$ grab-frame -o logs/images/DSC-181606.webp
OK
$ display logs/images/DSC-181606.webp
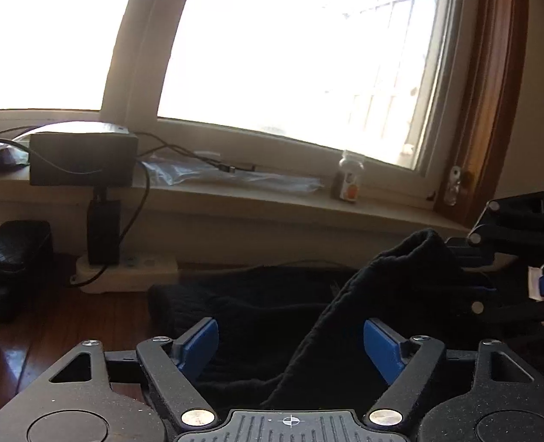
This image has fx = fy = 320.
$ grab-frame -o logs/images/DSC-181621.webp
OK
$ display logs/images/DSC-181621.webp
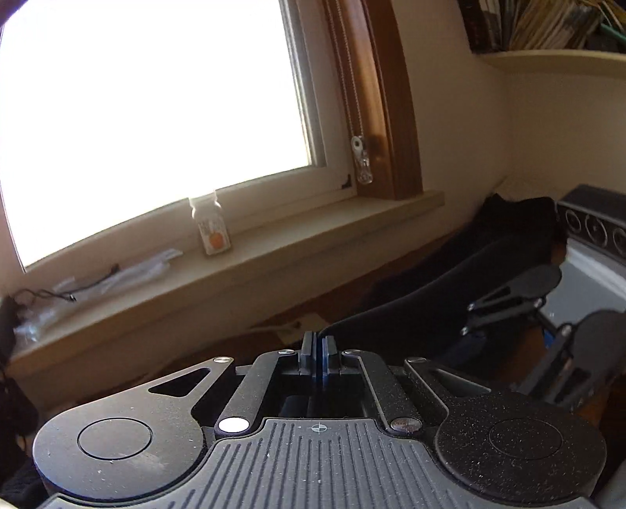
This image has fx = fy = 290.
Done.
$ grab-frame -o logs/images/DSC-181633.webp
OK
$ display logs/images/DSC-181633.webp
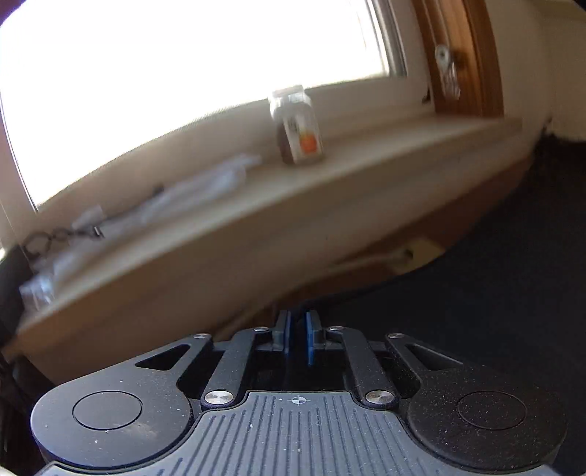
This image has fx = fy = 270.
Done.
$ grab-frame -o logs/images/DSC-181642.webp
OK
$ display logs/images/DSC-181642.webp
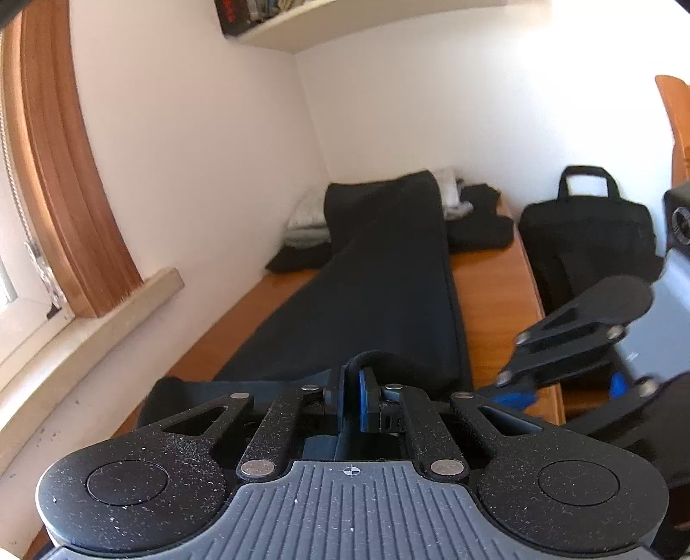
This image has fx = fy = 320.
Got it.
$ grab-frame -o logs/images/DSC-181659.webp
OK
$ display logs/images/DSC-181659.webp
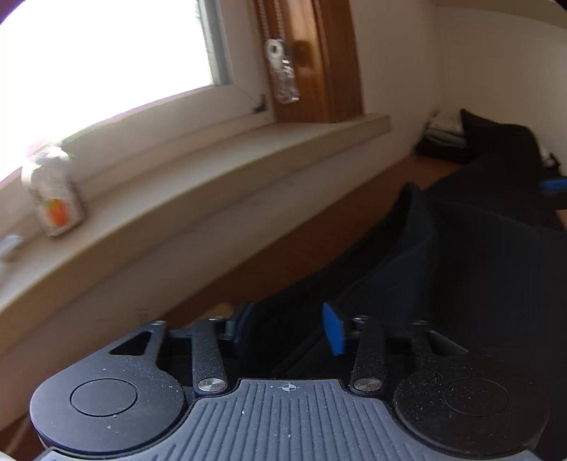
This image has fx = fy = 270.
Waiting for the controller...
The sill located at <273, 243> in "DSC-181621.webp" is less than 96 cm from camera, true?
Yep
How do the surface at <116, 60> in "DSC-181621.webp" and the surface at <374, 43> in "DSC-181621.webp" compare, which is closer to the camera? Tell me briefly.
The surface at <116, 60> in "DSC-181621.webp" is closer.
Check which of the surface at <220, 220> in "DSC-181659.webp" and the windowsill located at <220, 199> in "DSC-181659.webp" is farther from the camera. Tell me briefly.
The more distant is the surface at <220, 220> in "DSC-181659.webp".
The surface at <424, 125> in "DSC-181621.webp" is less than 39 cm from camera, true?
Nope
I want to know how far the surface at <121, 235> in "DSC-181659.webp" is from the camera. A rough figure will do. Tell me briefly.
The depth is 16 cm.
